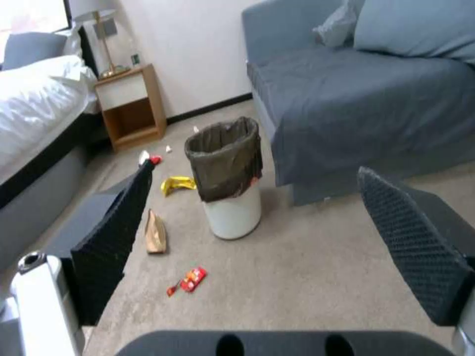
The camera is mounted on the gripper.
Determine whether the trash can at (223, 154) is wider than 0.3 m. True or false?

false

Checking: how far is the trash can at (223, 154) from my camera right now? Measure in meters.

about 0.69 m

